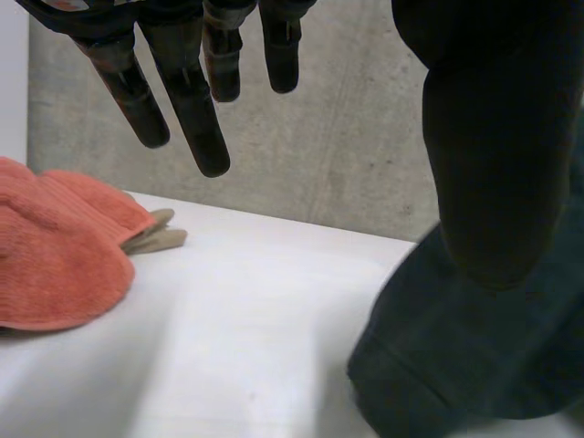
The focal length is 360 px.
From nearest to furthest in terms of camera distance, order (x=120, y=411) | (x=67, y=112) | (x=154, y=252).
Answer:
(x=120, y=411) < (x=154, y=252) < (x=67, y=112)

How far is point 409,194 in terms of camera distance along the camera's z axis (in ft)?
2.636

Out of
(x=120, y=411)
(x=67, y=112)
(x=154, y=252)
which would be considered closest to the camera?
(x=120, y=411)

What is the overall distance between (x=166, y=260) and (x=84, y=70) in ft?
1.412

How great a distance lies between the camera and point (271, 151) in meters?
0.731

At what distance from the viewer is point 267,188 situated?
2.472 feet

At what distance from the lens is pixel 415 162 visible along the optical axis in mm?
782

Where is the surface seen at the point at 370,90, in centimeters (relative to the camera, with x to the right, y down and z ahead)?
(15.6, -26.5, 72.1)

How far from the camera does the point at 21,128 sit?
0.633 m

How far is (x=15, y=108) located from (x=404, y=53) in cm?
72.1

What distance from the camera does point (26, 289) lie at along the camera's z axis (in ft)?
0.956

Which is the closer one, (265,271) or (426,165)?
(265,271)

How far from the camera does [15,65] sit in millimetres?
592

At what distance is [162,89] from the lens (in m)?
0.664

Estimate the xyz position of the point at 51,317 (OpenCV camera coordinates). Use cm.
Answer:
(-20.0, 7.9, 29.5)

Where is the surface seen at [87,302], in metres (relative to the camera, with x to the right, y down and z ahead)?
(-0.184, 0.072, 0.319)

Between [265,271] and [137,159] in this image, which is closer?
[265,271]

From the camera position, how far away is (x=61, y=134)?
26.27 inches

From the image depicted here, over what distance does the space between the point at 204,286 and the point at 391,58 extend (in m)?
0.576

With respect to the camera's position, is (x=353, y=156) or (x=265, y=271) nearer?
(x=265, y=271)

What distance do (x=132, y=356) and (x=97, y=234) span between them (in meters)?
0.130

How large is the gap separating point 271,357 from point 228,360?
0.043 m

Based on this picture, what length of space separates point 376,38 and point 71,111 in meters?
0.593
